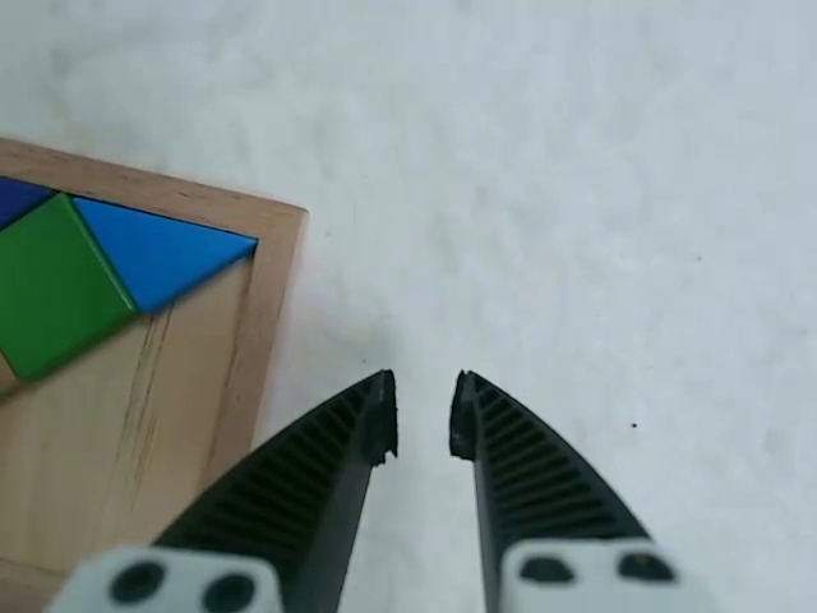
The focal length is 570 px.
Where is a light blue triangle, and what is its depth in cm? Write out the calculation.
Pixel: (160, 249)
Edges: (144, 310), (165, 217)
Size in pixels = √((165 - 144)² + (310 - 217)²) = 95 px
Real size ≈ 2.4 cm
Depth = focal length × real size / size in pixels = 570 × 2.4 / 95 = 14.4 cm
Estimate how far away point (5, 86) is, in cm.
15.0
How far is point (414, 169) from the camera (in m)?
0.15
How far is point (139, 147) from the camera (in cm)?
15.0
